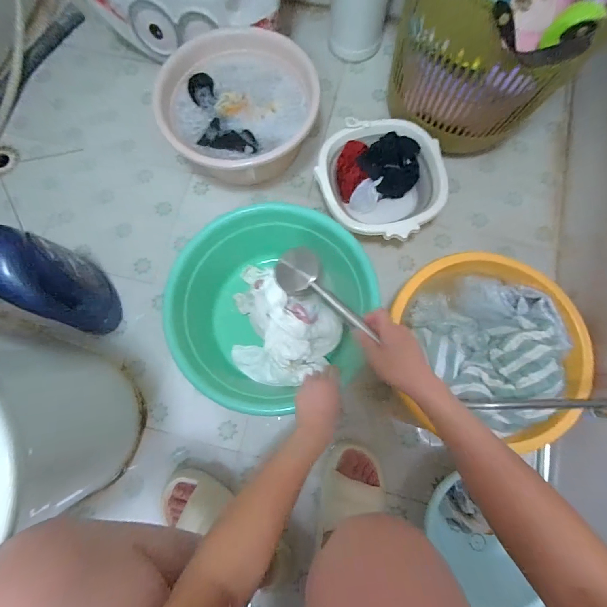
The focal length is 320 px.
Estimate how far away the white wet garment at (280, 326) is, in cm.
64.1
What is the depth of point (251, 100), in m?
0.68
